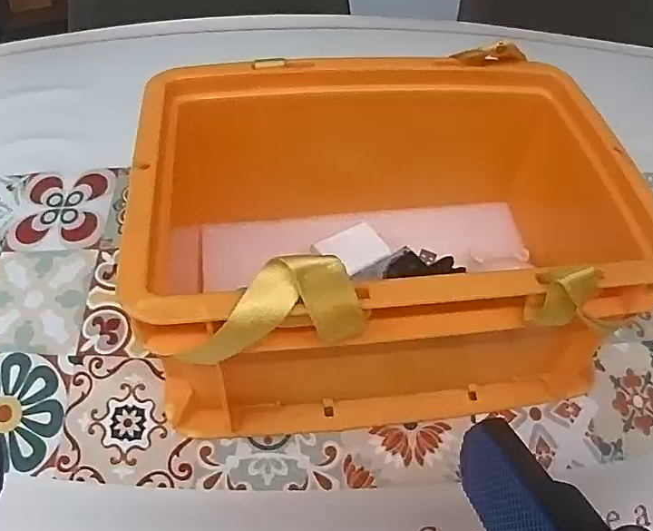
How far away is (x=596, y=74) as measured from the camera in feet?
2.15

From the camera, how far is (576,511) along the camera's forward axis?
0.272ft

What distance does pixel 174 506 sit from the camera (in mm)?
306

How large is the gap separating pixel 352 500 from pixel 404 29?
58.2 cm

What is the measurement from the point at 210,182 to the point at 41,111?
29.6 cm

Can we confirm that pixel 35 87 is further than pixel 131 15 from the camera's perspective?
No

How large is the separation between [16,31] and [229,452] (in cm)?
130.3

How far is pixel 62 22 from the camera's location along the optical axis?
119.7cm

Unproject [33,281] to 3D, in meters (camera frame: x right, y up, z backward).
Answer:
(-0.233, -0.013, -0.401)

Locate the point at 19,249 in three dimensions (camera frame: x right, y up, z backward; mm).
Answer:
(-258, 14, -420)

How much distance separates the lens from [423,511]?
316 millimetres

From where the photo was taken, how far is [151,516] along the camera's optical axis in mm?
300

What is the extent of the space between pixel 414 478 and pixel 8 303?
0.33 metres

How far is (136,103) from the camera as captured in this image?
554 millimetres

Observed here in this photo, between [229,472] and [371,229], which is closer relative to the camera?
[229,472]

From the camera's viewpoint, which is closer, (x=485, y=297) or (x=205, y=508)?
(x=485, y=297)

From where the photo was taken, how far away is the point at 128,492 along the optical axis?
30.7cm
